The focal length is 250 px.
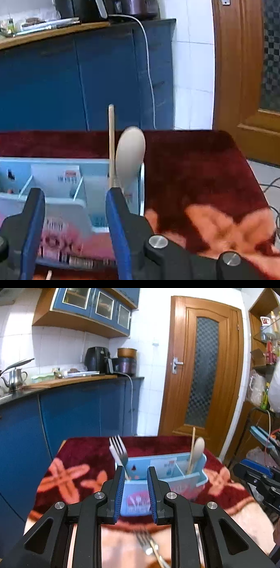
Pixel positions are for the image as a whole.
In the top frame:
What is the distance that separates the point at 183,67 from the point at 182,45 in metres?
0.144

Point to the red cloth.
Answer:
(194,174)

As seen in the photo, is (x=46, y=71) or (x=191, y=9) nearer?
(x=46, y=71)

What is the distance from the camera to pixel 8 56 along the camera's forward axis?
0.705 metres

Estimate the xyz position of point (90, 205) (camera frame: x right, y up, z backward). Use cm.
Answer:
(-5.4, -7.5, -27.6)

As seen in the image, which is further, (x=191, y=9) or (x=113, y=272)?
(x=191, y=9)

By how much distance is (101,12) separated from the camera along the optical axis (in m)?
1.098

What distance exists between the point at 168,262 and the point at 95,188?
8.05 inches

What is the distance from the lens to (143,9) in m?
1.285

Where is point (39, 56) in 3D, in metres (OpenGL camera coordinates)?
(-0.345, 0.300, -0.798)

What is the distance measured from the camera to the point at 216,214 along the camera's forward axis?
31.8 centimetres

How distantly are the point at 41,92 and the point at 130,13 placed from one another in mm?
760

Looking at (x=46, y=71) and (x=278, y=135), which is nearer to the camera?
(x=46, y=71)

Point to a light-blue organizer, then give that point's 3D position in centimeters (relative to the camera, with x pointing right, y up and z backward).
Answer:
(8,207), at (-12.3, -6.7, -20.9)

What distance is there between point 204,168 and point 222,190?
0.206ft

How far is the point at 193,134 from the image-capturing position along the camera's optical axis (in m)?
0.520

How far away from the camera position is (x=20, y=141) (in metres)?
0.510

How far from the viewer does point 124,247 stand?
3.21 inches

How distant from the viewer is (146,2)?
128.1 centimetres
